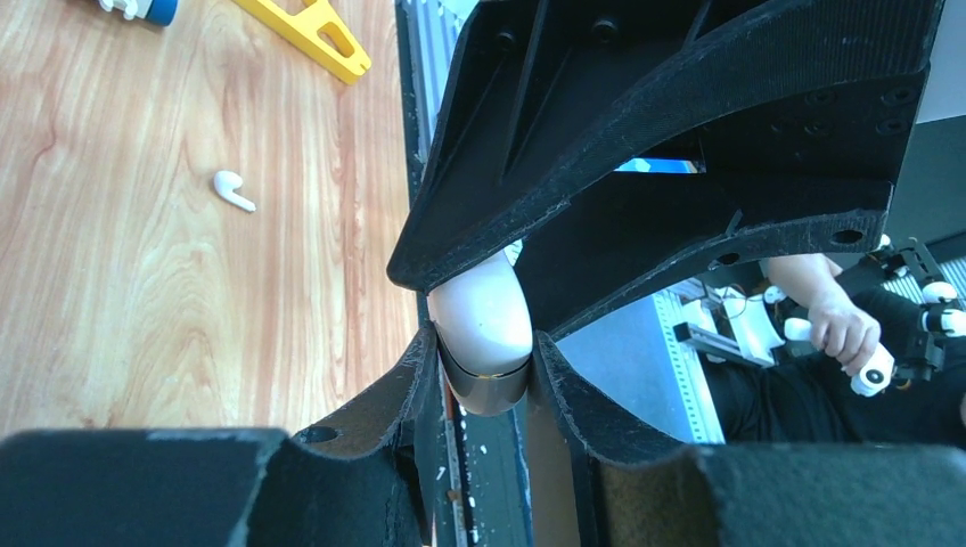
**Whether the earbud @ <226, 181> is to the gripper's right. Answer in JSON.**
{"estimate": false}

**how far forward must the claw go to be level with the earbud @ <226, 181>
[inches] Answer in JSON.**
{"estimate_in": 6.7}

